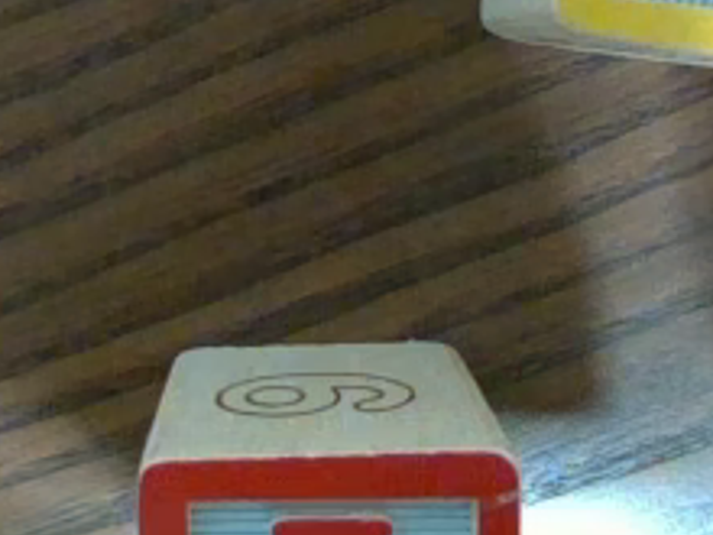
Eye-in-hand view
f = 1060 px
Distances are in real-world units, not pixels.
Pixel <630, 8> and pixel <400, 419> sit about 3.7 cm from each other.
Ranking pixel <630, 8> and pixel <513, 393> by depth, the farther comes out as pixel <513, 393>.
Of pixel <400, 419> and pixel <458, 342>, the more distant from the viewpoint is pixel <458, 342>.
